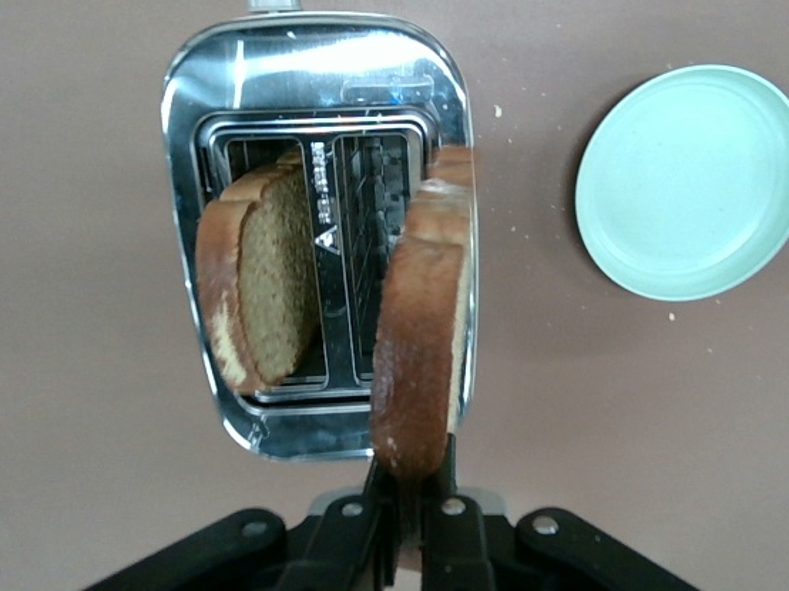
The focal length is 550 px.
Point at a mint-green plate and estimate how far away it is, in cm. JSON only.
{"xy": [694, 181], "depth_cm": 47.0}
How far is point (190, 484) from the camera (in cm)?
54.2
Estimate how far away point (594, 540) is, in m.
0.104
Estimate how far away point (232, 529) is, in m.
0.108
